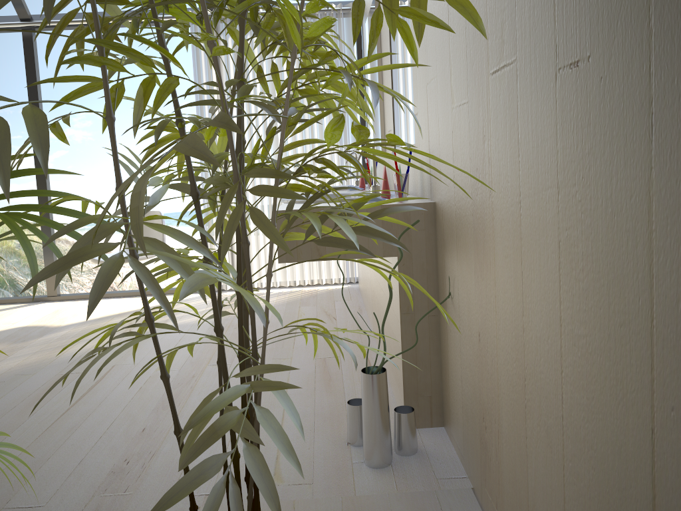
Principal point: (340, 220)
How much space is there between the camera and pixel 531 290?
3.55 ft

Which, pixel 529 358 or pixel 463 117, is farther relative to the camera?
pixel 463 117

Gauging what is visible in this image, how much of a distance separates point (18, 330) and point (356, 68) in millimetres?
3631

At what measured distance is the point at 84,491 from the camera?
1725 mm

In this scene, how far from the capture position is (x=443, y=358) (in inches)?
77.0

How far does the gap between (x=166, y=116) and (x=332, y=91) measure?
3.47 m

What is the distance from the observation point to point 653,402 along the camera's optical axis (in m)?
0.69

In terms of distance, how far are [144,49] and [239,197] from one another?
14.7m

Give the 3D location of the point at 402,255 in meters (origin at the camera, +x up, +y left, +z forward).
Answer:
(-0.10, -0.18, 1.69)

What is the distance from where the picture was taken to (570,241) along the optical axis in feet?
2.96

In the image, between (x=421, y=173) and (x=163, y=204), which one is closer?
(x=421, y=173)

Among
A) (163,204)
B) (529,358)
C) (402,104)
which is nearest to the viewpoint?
(529,358)

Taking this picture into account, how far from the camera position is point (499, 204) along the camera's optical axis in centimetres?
125

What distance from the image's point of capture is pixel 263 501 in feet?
5.32

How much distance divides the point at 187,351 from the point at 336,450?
1.40 meters

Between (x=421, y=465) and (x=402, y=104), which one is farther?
(x=402, y=104)

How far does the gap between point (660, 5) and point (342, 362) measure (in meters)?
2.32

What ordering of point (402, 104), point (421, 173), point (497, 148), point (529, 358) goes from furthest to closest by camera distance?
point (402, 104) > point (421, 173) > point (497, 148) > point (529, 358)

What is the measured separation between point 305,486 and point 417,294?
0.69 m

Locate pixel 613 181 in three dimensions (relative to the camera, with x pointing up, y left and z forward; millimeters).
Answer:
(49, -352, 759)

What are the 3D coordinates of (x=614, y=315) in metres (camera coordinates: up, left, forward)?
(-0.13, -0.36, 0.77)

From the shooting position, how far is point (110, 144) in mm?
14021

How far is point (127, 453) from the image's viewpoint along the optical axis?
1.95m
